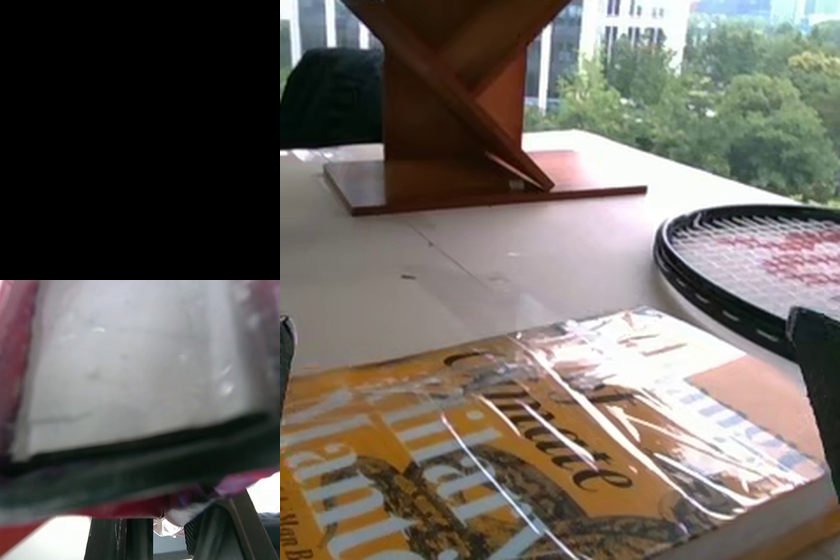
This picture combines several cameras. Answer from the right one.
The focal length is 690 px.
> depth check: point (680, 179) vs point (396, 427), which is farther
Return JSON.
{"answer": "point (680, 179)"}
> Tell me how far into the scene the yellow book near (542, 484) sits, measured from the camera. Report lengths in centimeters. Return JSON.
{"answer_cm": 22.1}
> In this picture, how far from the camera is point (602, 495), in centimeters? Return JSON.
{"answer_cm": 21.8}
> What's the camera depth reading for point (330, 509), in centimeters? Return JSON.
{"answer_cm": 20.2}
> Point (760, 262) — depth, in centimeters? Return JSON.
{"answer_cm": 46.5}
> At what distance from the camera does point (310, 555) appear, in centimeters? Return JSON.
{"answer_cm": 18.5}
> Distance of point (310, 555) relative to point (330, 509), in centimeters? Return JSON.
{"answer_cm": 1.8}
